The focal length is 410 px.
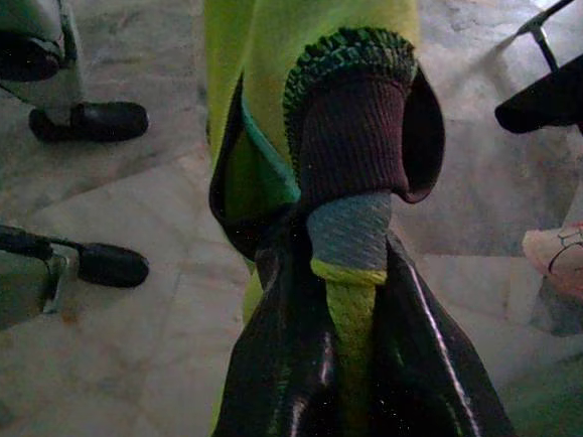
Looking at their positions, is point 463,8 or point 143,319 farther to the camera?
point 463,8

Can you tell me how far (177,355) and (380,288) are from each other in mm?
696

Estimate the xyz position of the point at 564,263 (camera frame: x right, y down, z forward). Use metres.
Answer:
(0.327, 0.054, 0.480)

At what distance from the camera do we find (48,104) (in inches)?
22.67

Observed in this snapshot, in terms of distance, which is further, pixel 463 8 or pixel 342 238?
pixel 463 8

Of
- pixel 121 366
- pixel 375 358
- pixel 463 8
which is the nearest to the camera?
pixel 375 358

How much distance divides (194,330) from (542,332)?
2.351ft

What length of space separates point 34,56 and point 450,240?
0.75 meters

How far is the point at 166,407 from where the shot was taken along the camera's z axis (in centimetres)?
67.8

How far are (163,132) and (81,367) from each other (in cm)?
41.5

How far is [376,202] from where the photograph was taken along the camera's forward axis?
0.06m

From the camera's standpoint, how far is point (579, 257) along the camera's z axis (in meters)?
0.46

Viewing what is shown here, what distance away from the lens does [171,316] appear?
698mm

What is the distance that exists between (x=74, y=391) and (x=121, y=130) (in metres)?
0.43

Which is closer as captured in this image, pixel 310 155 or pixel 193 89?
pixel 310 155

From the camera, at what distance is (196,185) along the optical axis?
2.405 feet

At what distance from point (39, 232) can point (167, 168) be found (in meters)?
0.23

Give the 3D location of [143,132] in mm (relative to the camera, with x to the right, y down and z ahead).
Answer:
(-260, -151, 724)

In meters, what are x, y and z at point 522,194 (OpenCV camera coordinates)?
(0.507, -0.052, 0.885)

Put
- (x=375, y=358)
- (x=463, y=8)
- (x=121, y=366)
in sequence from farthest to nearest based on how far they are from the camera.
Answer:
(x=463, y=8) > (x=121, y=366) > (x=375, y=358)

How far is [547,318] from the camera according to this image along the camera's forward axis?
2.816 ft

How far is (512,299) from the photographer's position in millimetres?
846

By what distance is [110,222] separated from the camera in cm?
70.0
